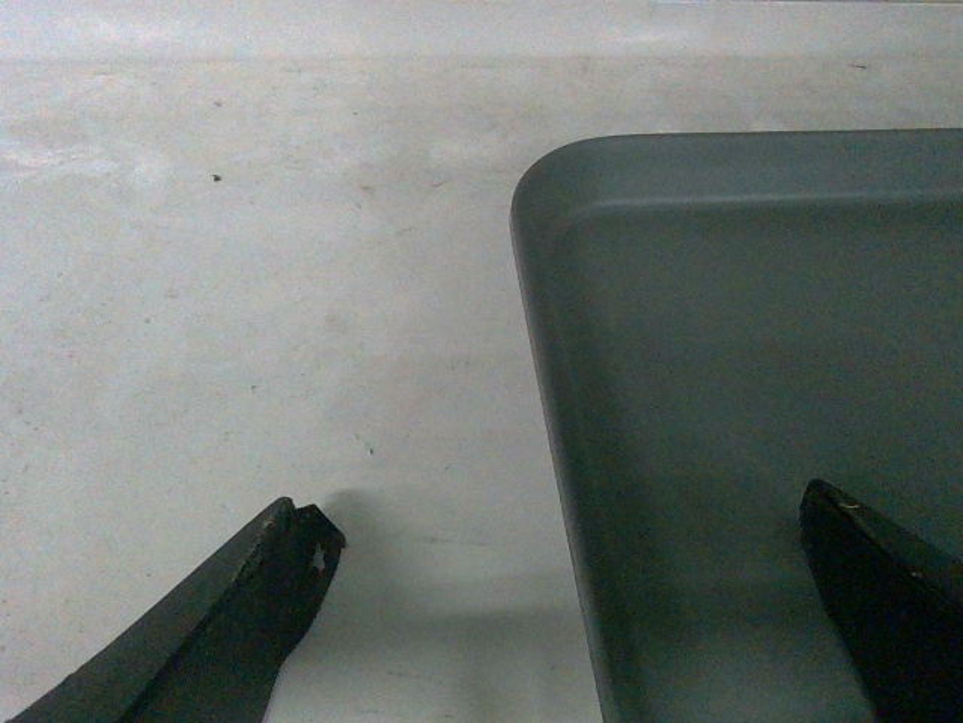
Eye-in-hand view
I want to know how far the tray seen at (753, 333) is from the camera. In m, please. Just the number. 0.134
left or right of the gripper, the tray seen at (753, 333)? right
Give the vertical distance between the gripper's pointing direction and the tray seen at (753, 333) in the hand-mounted camera view. In m, please. Just the number. Count down as positive. -0.010
